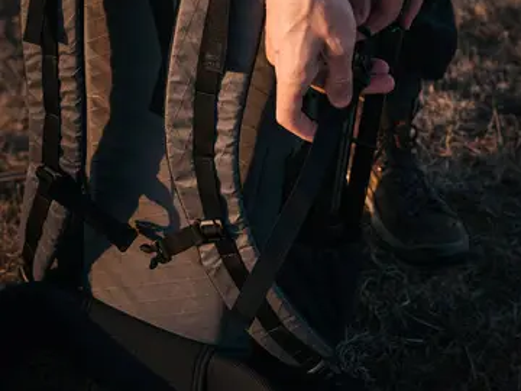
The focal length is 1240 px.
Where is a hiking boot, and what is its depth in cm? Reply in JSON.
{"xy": [410, 191], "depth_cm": 156.8}
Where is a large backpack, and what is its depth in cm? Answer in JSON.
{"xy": [183, 128], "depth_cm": 113.4}
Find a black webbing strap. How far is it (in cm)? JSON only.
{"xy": [210, 129], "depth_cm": 112.4}
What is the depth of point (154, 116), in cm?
122.9
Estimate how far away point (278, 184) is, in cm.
118.4
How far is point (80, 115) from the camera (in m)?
1.209
